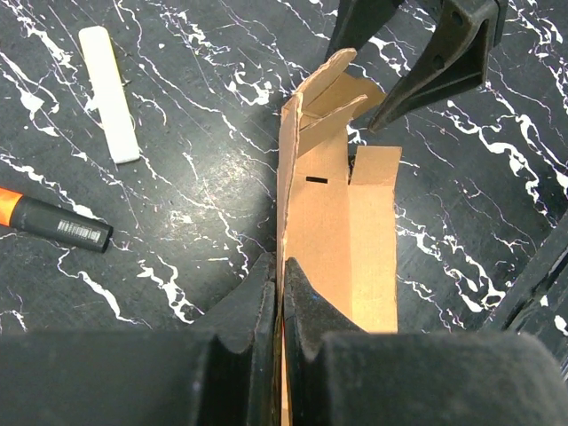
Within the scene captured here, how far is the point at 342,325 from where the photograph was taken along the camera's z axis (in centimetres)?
8.1

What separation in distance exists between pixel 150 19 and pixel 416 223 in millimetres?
319

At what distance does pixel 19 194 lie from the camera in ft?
1.007

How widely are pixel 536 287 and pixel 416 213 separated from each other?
0.158 metres

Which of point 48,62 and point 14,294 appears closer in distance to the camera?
point 14,294

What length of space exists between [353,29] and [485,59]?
0.090m

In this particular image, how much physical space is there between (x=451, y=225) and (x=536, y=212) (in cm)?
10.5

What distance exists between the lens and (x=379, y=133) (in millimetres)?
384

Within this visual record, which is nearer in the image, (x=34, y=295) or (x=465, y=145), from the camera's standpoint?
(x=34, y=295)

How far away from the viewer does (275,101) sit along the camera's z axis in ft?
1.206

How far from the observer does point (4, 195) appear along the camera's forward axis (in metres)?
0.303

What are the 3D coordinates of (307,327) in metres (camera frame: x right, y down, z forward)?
(0.005, 0.023, 0.077)

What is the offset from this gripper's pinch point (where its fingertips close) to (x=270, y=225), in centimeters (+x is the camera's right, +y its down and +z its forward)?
(-1.1, -0.7, 20.5)

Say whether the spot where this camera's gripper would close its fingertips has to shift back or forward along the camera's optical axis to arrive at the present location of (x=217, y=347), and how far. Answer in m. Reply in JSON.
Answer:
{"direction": "back", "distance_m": 0.110}

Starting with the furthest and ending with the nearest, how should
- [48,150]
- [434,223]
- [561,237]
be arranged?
[561,237]
[434,223]
[48,150]

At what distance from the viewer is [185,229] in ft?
1.115

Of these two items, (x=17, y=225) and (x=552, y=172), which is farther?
(x=552, y=172)

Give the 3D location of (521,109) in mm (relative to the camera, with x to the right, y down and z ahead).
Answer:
(262, -114, 419)

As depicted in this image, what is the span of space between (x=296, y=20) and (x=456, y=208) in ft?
0.814

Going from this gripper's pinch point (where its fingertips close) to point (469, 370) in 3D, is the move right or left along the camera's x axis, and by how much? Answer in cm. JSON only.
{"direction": "right", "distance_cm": 1.7}

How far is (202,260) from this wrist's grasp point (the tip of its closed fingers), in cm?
20.4

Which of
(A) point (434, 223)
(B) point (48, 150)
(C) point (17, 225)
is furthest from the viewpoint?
(A) point (434, 223)

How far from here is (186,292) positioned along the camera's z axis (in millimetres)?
334

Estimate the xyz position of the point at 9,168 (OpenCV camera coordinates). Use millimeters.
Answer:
(-230, -38, 319)

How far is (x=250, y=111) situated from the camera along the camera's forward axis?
36.2cm

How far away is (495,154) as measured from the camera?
0.406 metres

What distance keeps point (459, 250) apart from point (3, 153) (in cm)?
42.7
